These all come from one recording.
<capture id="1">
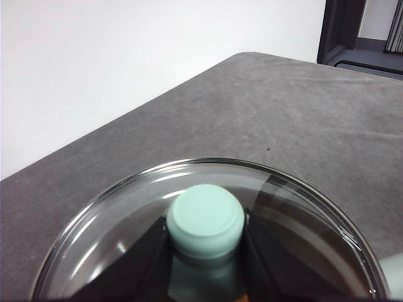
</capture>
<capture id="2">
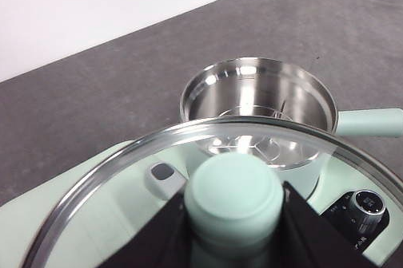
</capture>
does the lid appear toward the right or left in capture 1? Right
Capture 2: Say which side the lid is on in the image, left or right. Right
